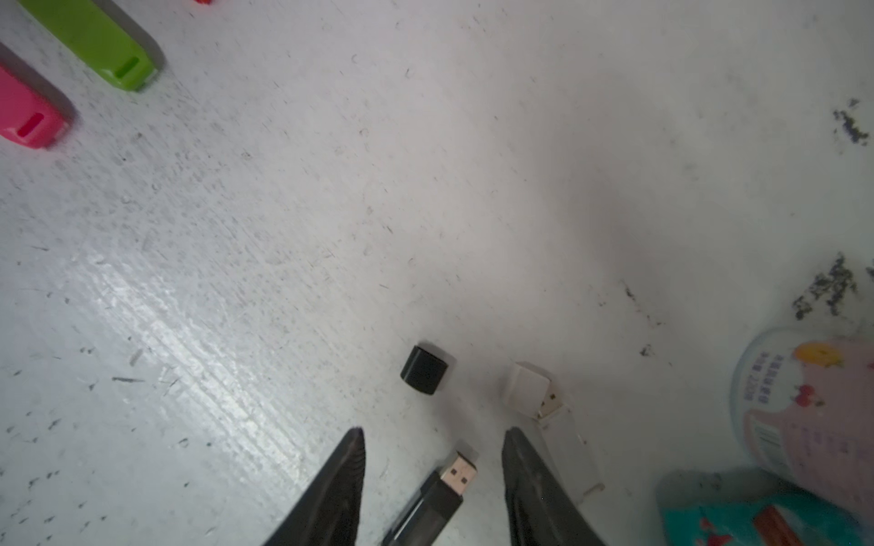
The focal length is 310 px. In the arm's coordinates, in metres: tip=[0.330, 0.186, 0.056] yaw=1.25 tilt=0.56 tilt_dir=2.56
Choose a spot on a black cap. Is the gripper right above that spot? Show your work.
Black cap: at (423, 370)
Spot straight below the gripper: (420, 399)
Gap right in the picture ~ 0.001 m
Gap up in the picture ~ 0.013 m
Picture right, in the arm's axes = (cos(yaw), sin(yaw)) = (cos(1.25), sin(1.25)) = (0.315, 0.949)
Picture up, in the arm's axes = (-sin(yaw), cos(yaw)) = (-0.949, 0.315)
Move = gap right * picture right + gap up * picture up = 0.001 * (0.315, 0.949) + 0.013 * (-0.949, 0.315) = (-0.012, 0.005) m
Goal = tip + move = (0.330, 0.186) + (-0.012, 0.005) = (0.318, 0.191) m
Length of the move = sqrt((-0.012)**2 + 0.005**2) = 0.013 m
Lined up (within 0.02 m)? 0.013 < 0.02, so yes
